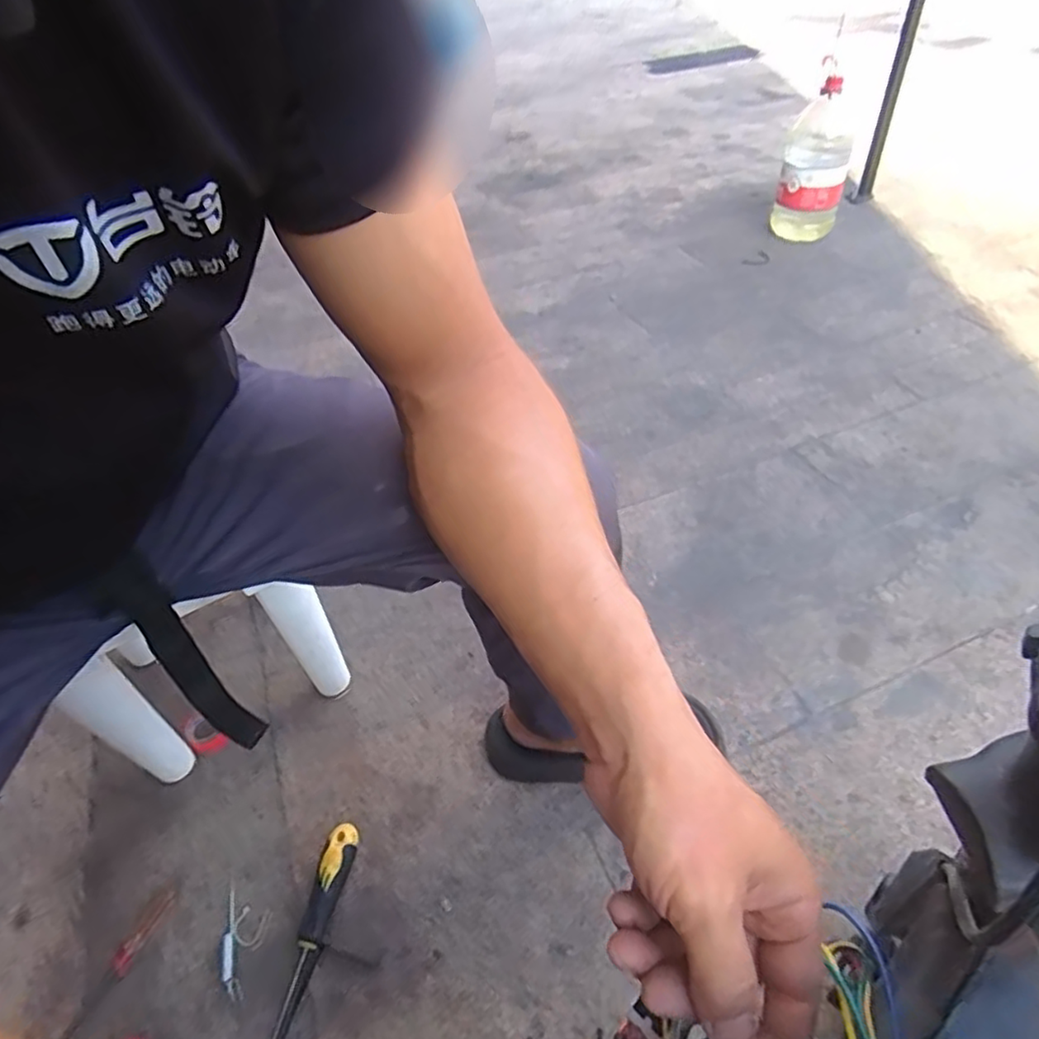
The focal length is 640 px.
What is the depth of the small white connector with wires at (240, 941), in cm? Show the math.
Edge pixels: (233, 885), (238, 1001)
True size: about 11.3 cm
Size in the image = sqrt((238 - 233)^2 + (1001 - 885)^2) = 116 px
Depth = focal length * true size / size in the image = 640 * 11.3 / 116 = 62.3 cm
